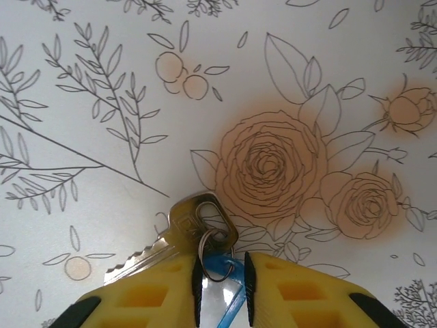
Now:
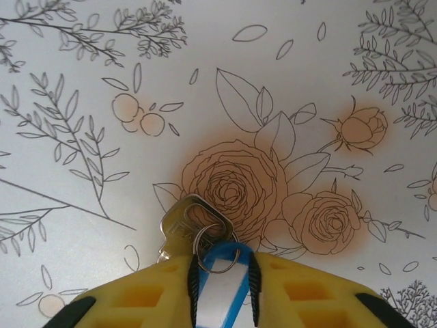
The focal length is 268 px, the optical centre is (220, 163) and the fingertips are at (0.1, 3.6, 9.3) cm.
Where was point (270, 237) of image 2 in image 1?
[305, 216]
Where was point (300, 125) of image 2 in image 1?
[346, 100]
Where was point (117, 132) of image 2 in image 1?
[159, 92]
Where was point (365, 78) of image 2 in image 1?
[420, 55]
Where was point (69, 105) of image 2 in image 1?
[111, 60]
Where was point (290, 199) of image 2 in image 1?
[329, 177]
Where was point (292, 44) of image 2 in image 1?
[347, 13]
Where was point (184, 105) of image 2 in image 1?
[230, 69]
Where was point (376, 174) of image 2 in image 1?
[420, 159]
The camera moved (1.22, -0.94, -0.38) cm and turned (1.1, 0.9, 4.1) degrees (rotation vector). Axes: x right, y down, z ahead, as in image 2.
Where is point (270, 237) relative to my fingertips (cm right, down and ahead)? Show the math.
In image 1: (305, 216)
Lens distortion: small
Without the rotation = (305, 216) rotated by (-1.1, -0.9, -4.1) degrees = (304, 215)
Parallax in x = 304 - 270 = 34 px
Pixels from centre = 304 - 220 = 84 px
Depth = (focal length * move right - pixels from centre * move ahead) / parallax = (268 * 1.22 - 84 * (-0.38)) / 34 = (326.96 - (-31.92)) / 34 = 358.88 / 34 = 10.6 cm
Right of the camera = (x - centre x) * depth / focal length = (270 - 220) * 10.6 / 268 = 2.0 cm
Down from the camera = (y - centre y) * depth / focal length = (237 - 163) * 10.6 / 268 = 2.9 cm
Offset = (right, down, depth) - fingertips = (2.0, 2.9, 10.6) - (0.1, 3.6, 9.3) = (1.9, -0.7, 1.3) cm
If I closed now, would that point be between the fingertips? maybe
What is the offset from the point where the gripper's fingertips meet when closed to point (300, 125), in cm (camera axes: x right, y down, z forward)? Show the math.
In image 1: (346, 100)
Lens distortion: small
Without the rotation = (346, 100) rotated by (-1.1, -0.9, -4.1) degrees = (336, 97)
Parallax in x = 336 - 300 = 36 px
Pixels from centre = 336 - 220 = 116 px
Depth = (focal length * move right - pixels from centre * move ahead) / parallax = (268 * 1.22 - 116 * (-0.38)) / 36 = (326.96 - (-44.08)) / 36 = 371.04 / 36 = 10.3 cm
Right of the camera = (x - centre x) * depth / focal length = (300 - 220) * 10.3 / 268 = 3.1 cm
Down from the camera = (y - centre y) * depth / focal length = (125 - 163) * 10.3 / 268 = -1.5 cm
Offset = (right, down, depth) - fingertips = (3.1, -1.5, 10.3) - (0.1, 3.6, 9.3) = (3.0, -5.1, 1.0) cm
If I closed now, would that point be between the fingertips? no
